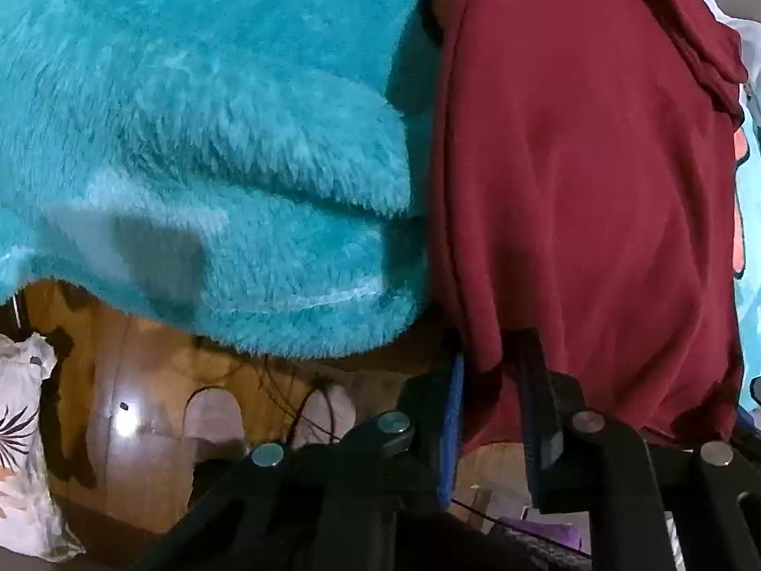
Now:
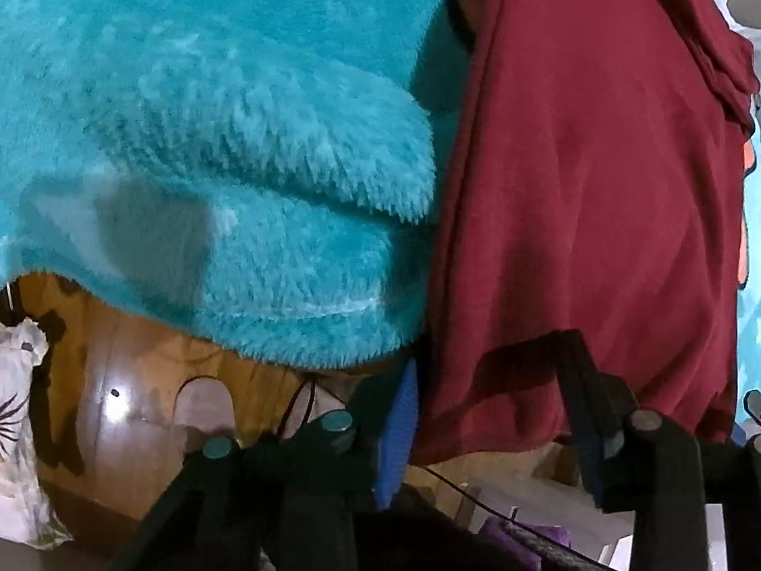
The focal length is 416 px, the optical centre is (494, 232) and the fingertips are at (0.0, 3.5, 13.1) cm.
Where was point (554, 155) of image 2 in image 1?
[526, 150]
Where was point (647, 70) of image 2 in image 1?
[627, 65]
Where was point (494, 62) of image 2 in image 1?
[462, 62]
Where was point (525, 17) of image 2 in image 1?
[495, 19]
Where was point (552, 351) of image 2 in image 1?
[513, 348]
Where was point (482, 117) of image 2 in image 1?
[454, 115]
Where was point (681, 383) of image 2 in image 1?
[669, 373]
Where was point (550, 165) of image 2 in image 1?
[524, 159]
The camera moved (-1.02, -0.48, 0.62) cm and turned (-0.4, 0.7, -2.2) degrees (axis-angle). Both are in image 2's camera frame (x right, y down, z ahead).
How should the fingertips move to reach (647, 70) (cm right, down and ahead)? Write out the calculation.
In image 1: (627, 65)
Lens distortion: too large to triangulate
Depth ~ 22.1 cm
Right of the camera ~ 9.0 cm
Down from the camera ~ -9.6 cm
Offset = (right, down, depth) - fingertips = (9.0, -9.6, 22.1) - (0.0, 3.5, 13.1) = (9.0, -13.1, 9.0) cm
Between the fingers? no
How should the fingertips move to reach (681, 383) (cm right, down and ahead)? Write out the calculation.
In image 1: (669, 373)
Lens distortion: too large to triangulate
Depth ~ 18.7 cm
Right of the camera ~ 9.6 cm
Down from the camera ~ 7.7 cm
Offset = (right, down, depth) - fingertips = (9.6, 7.7, 18.7) - (0.0, 3.5, 13.1) = (9.6, 4.2, 5.6) cm
Between the fingers? no
